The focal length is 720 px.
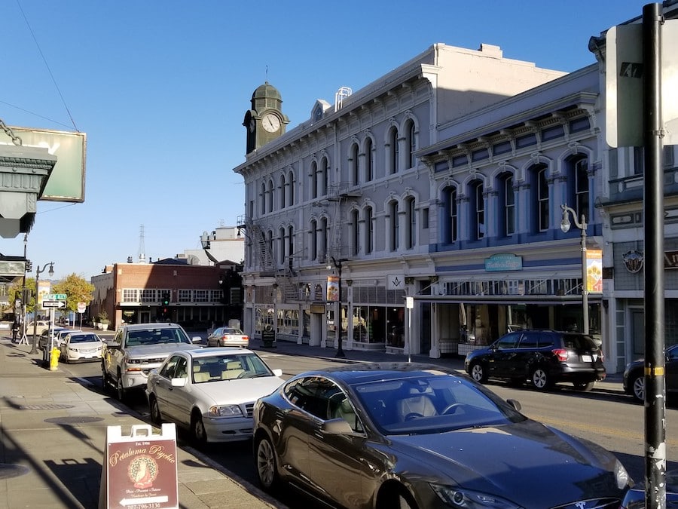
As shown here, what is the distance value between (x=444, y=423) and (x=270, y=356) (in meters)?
30.5

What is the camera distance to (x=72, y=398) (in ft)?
57.4

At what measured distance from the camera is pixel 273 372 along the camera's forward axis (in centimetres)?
1274

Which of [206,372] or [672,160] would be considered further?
[672,160]

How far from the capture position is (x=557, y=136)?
26.4m

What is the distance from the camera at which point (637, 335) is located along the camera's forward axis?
77.3 ft

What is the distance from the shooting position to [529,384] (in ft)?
69.9

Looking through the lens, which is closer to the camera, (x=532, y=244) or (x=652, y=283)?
(x=652, y=283)

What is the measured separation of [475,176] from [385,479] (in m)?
25.8

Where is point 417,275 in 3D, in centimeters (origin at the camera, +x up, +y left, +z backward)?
(-101, -378, -3456)

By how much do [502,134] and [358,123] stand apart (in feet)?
41.8

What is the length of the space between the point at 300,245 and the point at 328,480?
40592mm

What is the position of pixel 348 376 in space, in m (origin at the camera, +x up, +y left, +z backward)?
(-1.27, -0.10, -7.48)

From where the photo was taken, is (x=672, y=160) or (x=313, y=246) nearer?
(x=672, y=160)

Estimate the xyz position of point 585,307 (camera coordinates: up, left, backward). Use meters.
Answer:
(-1.59, -7.46, -21.75)

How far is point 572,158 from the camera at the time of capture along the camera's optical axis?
26.0 metres

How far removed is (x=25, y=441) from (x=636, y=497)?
9.39 m

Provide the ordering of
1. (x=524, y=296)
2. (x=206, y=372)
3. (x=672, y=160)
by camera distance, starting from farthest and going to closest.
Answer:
(x=524, y=296)
(x=672, y=160)
(x=206, y=372)

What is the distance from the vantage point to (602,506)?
5.26 metres

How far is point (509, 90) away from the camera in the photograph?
36812 mm

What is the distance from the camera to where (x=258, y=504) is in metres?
7.43

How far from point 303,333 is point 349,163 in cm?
1282

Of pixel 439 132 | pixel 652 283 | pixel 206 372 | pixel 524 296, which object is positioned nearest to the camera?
pixel 652 283
